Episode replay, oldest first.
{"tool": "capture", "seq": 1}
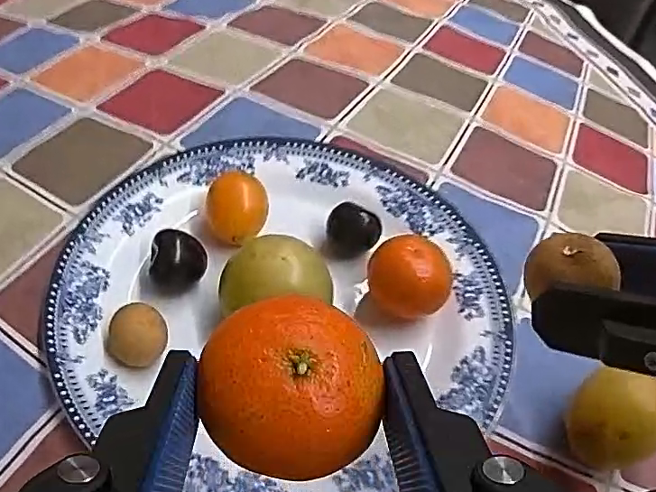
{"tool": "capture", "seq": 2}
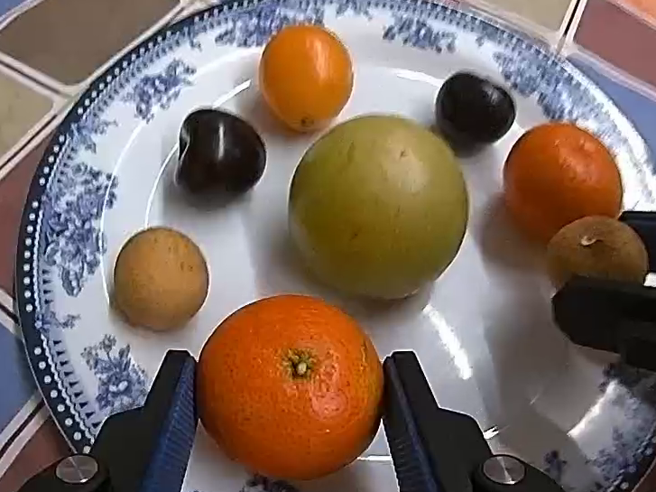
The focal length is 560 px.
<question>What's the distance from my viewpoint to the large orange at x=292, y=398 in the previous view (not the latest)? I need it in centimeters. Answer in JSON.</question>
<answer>{"estimate_cm": 9.8}</answer>
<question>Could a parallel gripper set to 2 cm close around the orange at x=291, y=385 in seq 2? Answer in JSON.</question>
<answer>{"estimate": false}</answer>
